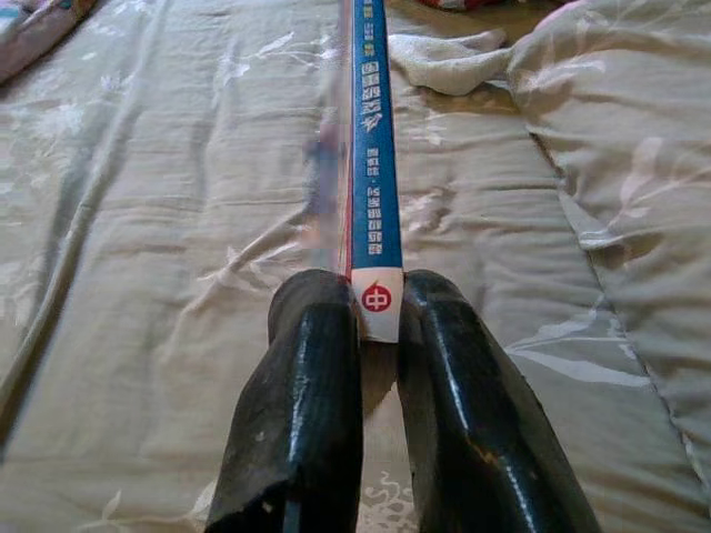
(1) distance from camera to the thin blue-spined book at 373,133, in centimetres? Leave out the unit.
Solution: 11.1
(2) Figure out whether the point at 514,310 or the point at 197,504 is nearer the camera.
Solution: point at 197,504
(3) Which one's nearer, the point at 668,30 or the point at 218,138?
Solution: point at 668,30
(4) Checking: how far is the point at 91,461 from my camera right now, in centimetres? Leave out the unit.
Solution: 32.7
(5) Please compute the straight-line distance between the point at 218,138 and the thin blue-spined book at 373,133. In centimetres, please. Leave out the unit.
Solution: 47.4
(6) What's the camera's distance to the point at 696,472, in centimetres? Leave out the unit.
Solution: 27.7
